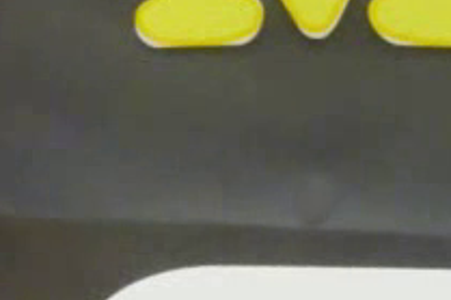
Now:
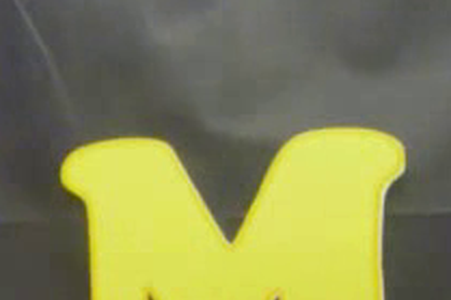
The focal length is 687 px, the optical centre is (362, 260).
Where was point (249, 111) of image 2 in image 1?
out of view
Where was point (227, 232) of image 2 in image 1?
out of view
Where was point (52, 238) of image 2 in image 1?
out of view
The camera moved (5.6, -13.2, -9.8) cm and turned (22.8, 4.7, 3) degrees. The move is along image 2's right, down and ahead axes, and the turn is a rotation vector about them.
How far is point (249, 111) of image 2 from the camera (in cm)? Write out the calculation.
Match in image 1: out of view, so can't triangulate
Depth ≈ 67.4 cm
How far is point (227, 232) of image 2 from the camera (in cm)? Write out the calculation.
Match in image 1: out of view, so can't triangulate
Depth ≈ 66.2 cm
